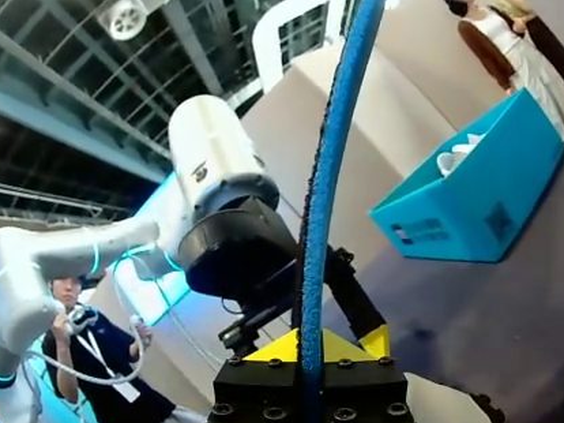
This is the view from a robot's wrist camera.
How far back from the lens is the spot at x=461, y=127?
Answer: About 1767 millimeters
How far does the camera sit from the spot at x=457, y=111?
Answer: About 1741 millimeters
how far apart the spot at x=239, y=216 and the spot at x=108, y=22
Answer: About 4001 millimeters
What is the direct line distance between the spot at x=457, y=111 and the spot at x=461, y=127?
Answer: About 128 millimeters
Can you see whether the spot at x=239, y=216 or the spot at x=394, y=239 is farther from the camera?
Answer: The spot at x=394, y=239
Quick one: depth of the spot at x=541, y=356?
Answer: About 136 millimeters
